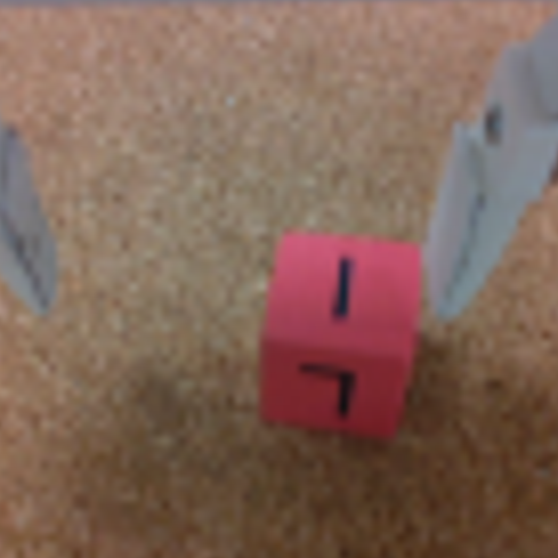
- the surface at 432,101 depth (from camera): 304 mm
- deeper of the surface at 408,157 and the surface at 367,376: the surface at 408,157
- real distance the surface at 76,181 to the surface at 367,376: 129 mm
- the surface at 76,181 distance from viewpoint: 275 mm
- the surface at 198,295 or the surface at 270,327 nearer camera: the surface at 270,327
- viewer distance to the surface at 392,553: 195 mm
